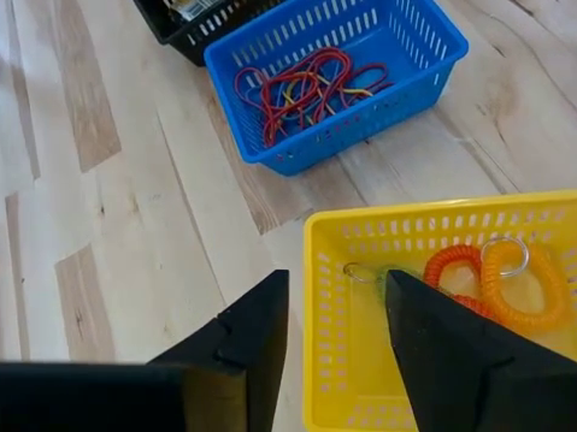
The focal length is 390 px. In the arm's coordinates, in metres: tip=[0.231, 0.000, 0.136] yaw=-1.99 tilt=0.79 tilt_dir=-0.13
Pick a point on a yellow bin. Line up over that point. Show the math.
Yellow bin: pixel (571, 220)
Spot straight below the gripper: (385, 336)
Offset right in the image ≈ 0.103 m
Offset up in the image ≈ 0.052 m
Image right, in the arm's axes = (cos(yaw), sin(yaw)) = (cos(-1.99), sin(-1.99)) = (-0.407, -0.913)
Image up, in the arm's axes = (-sin(yaw), cos(yaw)) = (0.913, -0.407)
Move = offset right × image right + offset up × image up = 0.103 × (-0.407, -0.913) + 0.052 × (0.913, -0.407) = (0.006, -0.115) m
Goal = tip + move = (0.231, 0.000) + (0.006, -0.115) = (0.237, -0.115) m
Distance to move = √(0.006² + (-0.115)²) = 0.115 m
Lined up before moving (within 0.02 m)? 0.115 ≥ 0.02, so no
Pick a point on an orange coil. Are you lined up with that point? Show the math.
Orange coil: pixel (505, 253)
Spot straight below the gripper: (385, 336)
Offset right in the image ≈ 0.074 m
Offset up in the image ≈ 0.045 m
Image right, in the arm's axes = (cos(yaw), sin(yaw)) = (cos(-1.99), sin(-1.99)) = (-0.407, -0.913)
Image up, in the arm's axes = (-sin(yaw), cos(yaw)) = (0.913, -0.407)
Move = offset right × image right + offset up × image up = 0.074 × (-0.407, -0.913) + 0.045 × (0.913, -0.407) = (0.011, -0.086) m
Goal = tip + move = (0.231, 0.000) + (0.011, -0.086) = (0.242, -0.086) m
Distance to move = √(0.011² + (-0.086)²) = 0.087 m
Lined up (within 0.02 m)? 0.087 ≥ 0.02, so no
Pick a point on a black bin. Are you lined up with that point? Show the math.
Black bin: pixel (188, 35)
Spot straight below the gripper: (385, 336)
Offset right in the image ≈ -0.139 m
Offset up in the image ≈ 0.240 m
Image right, in the arm's axes = (cos(yaw), sin(yaw)) = (cos(-1.99), sin(-1.99)) = (-0.407, -0.913)
Image up, in the arm's axes = (-sin(yaw), cos(yaw)) = (0.913, -0.407)
Move = offset right × image right + offset up × image up = -0.139 × (-0.407, -0.913) + 0.240 × (0.913, -0.407) = (0.276, 0.029) m
Goal = tip + move = (0.231, 0.000) + (0.276, 0.029) = (0.507, 0.029) m
Distance to move = √(0.276² + 0.029²) = 0.278 m
Lined up (within 0.02 m)? 0.278 ≥ 0.02, so no
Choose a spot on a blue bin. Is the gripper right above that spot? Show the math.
Blue bin: pixel (400, 34)
Spot straight below the gripper: (385, 336)
Offset right in the image ≈ 0.031 m
Offset up in the image ≈ 0.224 m
Image right, in the arm's axes = (cos(yaw), sin(yaw)) = (cos(-1.99), sin(-1.99)) = (-0.407, -0.913)
Image up, in the arm's axes = (-sin(yaw), cos(yaw)) = (0.913, -0.407)
Move = offset right × image right + offset up × image up = 0.031 × (-0.407, -0.913) + 0.224 × (0.913, -0.407) = (0.192, -0.119) m
Goal = tip + move = (0.231, 0.000) + (0.192, -0.119) = (0.423, -0.119) m
Distance to move = √(0.192² + (-0.119)²) = 0.226 m
Lined up (within 0.02 m)? 0.226 ≥ 0.02, so no
